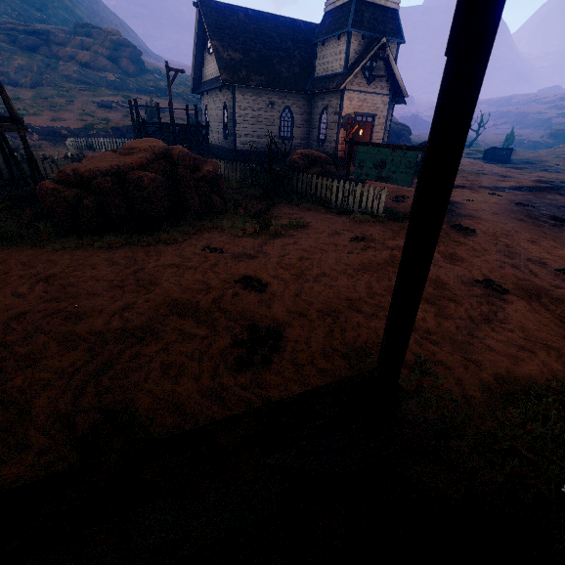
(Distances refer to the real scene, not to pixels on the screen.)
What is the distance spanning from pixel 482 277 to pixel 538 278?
1281mm

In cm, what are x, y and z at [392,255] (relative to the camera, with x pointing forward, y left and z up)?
(754, -267, 64)

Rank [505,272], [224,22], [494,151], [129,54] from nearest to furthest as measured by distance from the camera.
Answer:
1. [505,272]
2. [224,22]
3. [494,151]
4. [129,54]

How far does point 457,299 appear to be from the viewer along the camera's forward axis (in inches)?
219

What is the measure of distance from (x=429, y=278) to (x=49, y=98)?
4426cm

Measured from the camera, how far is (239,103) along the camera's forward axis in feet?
71.1

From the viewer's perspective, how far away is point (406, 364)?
13.0ft

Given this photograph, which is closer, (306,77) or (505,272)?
(505,272)

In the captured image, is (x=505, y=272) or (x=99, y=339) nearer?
(x=99, y=339)

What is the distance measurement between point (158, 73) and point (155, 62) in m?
20.6

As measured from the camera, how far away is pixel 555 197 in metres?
16.9

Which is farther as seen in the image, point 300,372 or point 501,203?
point 501,203

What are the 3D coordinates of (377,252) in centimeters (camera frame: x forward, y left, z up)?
(766, -235, 72)

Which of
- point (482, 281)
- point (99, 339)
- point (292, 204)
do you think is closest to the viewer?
point (99, 339)

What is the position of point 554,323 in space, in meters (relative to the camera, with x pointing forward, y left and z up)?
(5.01, -4.47, -0.67)

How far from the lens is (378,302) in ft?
17.6

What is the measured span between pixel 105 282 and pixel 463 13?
233 inches

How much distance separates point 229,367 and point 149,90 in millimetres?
57410

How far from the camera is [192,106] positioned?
47.3 metres

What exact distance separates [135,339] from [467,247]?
8.25 meters

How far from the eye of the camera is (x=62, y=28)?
163ft

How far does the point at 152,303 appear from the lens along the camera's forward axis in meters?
4.99

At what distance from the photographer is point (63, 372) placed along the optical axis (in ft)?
11.8
